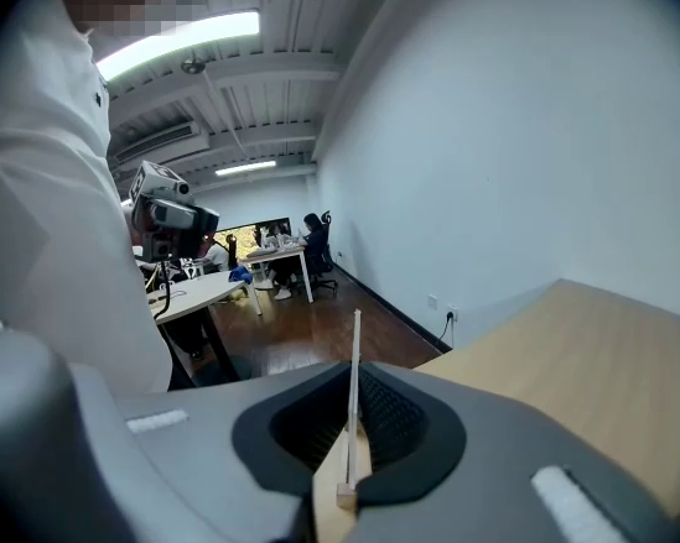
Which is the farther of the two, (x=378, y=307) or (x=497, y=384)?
(x=378, y=307)

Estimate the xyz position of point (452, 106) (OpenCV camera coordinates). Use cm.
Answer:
(54.6, -82.9, 65.2)

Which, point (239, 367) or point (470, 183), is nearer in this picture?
point (470, 183)

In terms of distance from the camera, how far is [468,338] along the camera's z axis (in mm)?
906

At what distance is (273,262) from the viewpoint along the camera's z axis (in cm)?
247.4

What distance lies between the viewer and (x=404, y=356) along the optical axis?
3.983ft

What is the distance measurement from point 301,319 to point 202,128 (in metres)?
3.320

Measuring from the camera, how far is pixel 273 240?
2.723 m

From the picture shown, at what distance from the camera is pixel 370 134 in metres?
1.490

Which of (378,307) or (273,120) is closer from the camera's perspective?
(378,307)

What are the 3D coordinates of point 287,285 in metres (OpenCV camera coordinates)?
(-0.787, 0.205, 2.786)

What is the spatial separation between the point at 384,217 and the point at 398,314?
0.928 m

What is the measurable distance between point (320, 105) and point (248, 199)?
10.428ft

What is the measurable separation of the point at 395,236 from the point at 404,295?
1.664 ft

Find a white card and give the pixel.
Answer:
(353, 366)

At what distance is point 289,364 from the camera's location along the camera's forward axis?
4.366 ft

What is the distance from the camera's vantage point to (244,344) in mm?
1651

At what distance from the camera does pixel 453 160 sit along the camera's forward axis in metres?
0.773
